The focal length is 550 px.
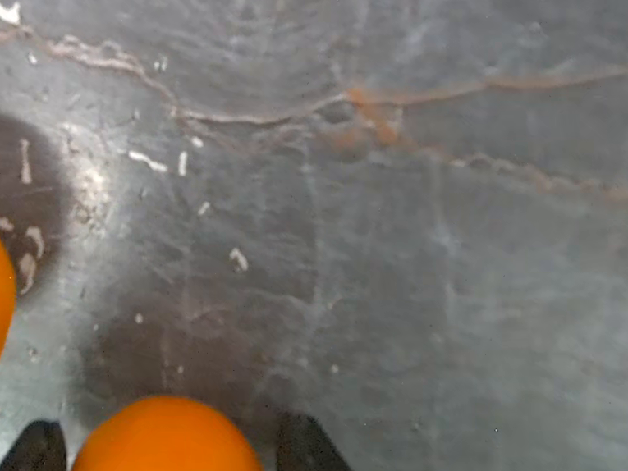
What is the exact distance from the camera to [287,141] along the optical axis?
0.086m

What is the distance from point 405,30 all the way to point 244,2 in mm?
23

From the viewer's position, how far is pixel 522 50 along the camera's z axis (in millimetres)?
84

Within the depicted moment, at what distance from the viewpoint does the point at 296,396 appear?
105mm

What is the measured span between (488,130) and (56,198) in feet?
0.222

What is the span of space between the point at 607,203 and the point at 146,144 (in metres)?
0.068

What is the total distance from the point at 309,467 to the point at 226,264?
0.030 meters

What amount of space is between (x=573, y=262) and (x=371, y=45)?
0.144 feet

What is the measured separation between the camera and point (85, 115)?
0.081 m

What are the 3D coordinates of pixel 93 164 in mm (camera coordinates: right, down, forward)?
(-36, -10, 84)

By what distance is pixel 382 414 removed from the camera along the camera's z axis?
0.107m

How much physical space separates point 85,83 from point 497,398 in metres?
0.082

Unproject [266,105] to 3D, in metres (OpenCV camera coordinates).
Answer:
(-0.007, -0.018, 0.083)

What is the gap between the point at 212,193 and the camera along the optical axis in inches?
3.46

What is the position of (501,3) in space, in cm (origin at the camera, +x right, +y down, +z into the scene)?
(2.5, -3.0, 8.1)

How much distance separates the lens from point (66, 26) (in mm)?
75

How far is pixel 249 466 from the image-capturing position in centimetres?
9.0

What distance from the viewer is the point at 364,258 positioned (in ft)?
0.311

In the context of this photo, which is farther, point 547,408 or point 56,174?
point 547,408

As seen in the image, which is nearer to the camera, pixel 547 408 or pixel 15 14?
pixel 15 14
